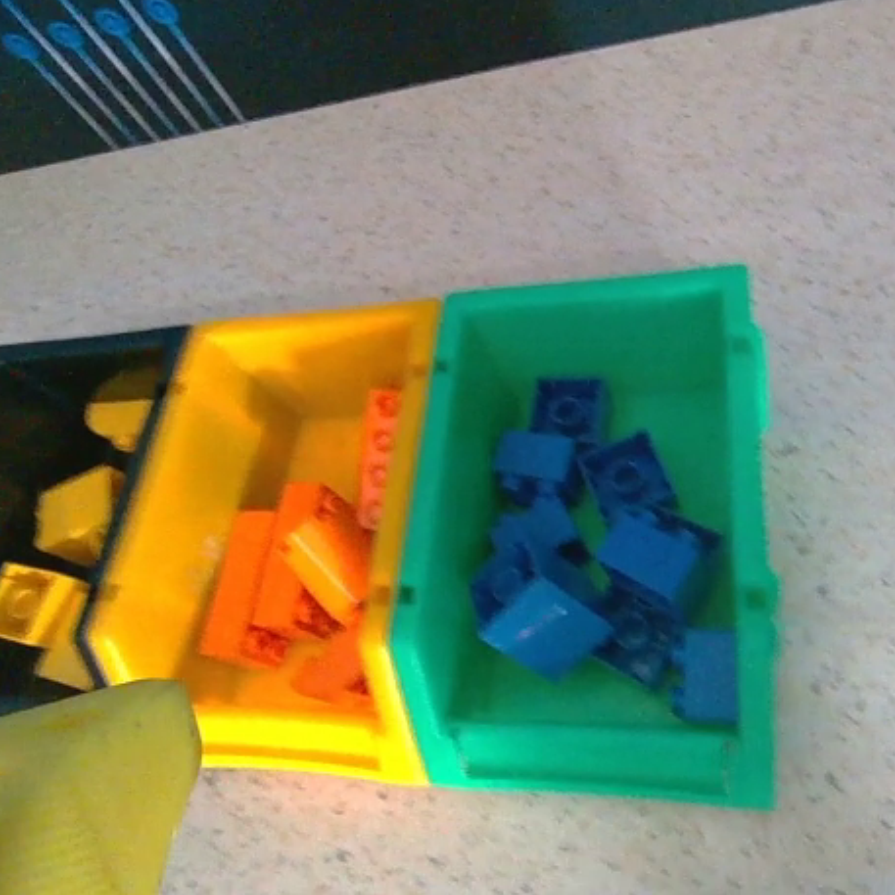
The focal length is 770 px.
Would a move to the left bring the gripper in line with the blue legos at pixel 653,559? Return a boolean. False
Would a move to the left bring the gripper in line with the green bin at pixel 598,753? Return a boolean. False
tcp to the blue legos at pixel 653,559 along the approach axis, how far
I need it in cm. 14.6 cm.
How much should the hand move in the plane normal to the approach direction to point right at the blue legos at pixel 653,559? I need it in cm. Move 2.9 cm right and 8.0 cm down.
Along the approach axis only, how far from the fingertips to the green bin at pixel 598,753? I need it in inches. I'd say 4.4 in.
